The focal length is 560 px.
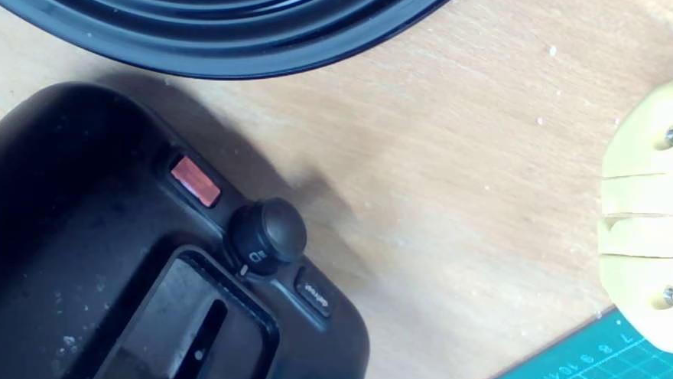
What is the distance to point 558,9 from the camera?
9.77 inches

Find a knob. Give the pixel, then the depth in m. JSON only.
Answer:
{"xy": [264, 233], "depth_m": 0.277}

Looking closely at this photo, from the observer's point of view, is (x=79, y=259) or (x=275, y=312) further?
(x=275, y=312)

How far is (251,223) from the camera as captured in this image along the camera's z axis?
0.280 m

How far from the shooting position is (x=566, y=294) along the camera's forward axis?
1.119 feet

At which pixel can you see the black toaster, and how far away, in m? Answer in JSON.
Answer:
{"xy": [41, 304], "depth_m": 0.203}

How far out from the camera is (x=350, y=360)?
0.321 m

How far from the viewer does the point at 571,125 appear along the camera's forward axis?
0.277 metres

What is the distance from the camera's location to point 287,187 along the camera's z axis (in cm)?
34.9

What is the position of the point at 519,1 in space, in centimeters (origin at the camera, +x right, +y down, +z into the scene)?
(7.5, -7.7, 25.0)

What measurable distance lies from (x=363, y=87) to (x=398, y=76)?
1.8 centimetres

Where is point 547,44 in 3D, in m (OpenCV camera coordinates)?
(0.089, -0.062, 0.258)

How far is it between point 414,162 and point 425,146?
1.2 centimetres

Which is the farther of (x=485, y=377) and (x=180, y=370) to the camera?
(x=485, y=377)

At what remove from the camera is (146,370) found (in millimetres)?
223

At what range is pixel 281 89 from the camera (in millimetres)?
307

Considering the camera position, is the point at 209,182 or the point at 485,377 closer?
the point at 209,182

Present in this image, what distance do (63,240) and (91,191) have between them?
27 mm

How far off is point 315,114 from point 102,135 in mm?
112
